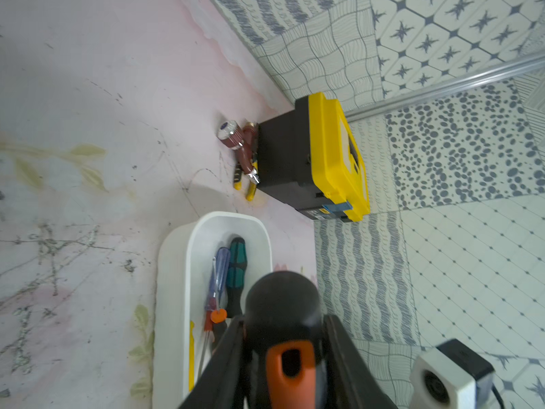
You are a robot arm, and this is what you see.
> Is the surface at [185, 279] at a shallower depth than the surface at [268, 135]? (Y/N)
Y.
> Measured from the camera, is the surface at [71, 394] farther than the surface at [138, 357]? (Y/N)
N.
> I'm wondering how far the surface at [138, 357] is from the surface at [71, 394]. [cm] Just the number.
5.4
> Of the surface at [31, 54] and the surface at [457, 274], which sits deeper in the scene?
surface at [457, 274]
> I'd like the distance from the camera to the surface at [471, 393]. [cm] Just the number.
15.2
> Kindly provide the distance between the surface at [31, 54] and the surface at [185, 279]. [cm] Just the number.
22.3
